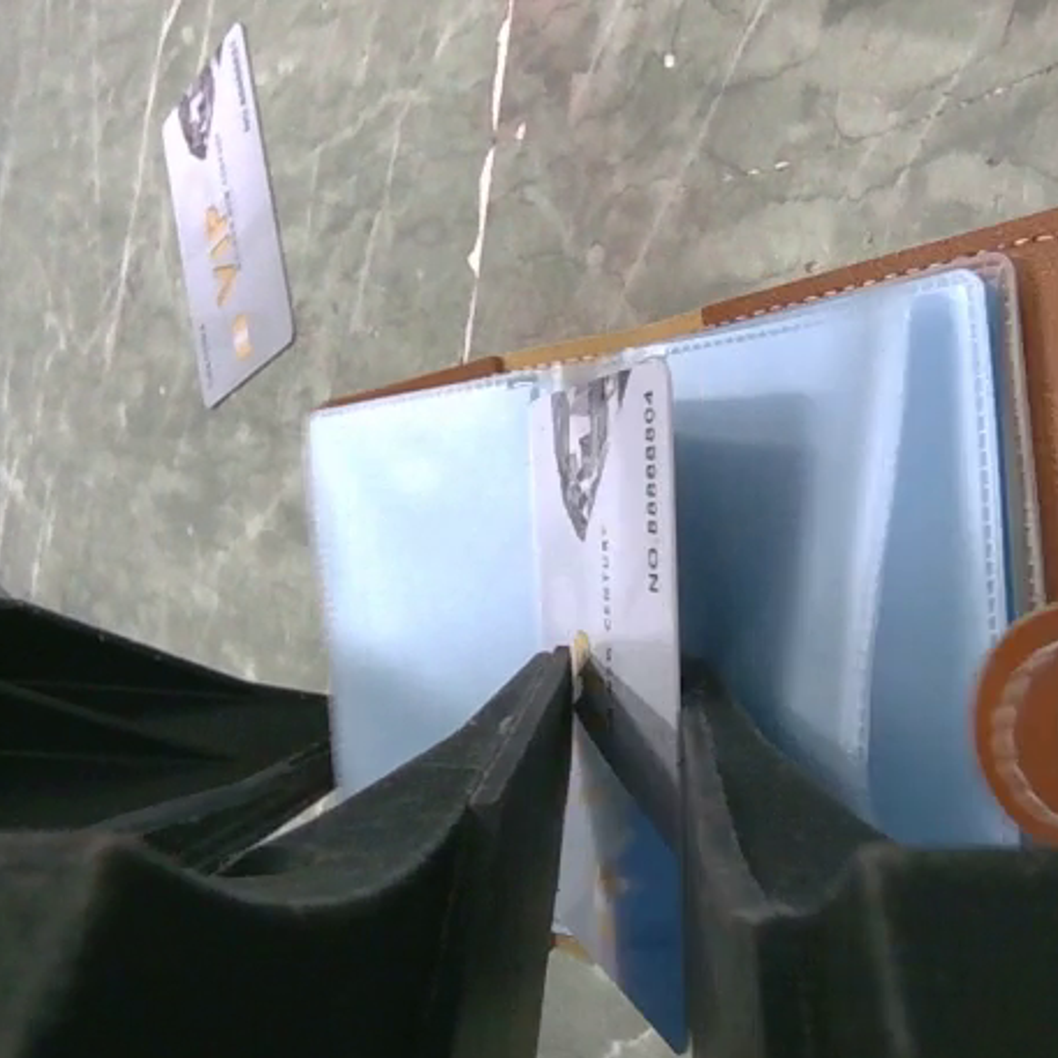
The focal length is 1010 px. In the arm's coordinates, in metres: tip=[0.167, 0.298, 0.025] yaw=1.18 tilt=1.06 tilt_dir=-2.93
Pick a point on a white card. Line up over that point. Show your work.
White card: at (216, 167)
Spot straight below the gripper: (696, 663)
Error right in the picture ~ -0.168 m
Error up in the picture ~ 0.113 m
Picture right, in the arm's axes = (cos(yaw), sin(yaw)) = (cos(1.18), sin(1.18)) = (0.381, 0.925)
Picture up, in the arm's axes = (-sin(yaw), cos(yaw)) = (-0.925, 0.381)
Move = error right * picture right + error up * picture up = -0.168 * (0.381, 0.925) + 0.113 * (-0.925, 0.381) = (-0.169, -0.112) m
Target = tip + move = (0.167, 0.298) + (-0.169, -0.112) = (-0.002, 0.186) m
Length of the move = sqrt((-0.169)**2 + (-0.112)**2) = 0.203 m
Already lined up (within 0.02 m)? 0.203 >= 0.02, so no
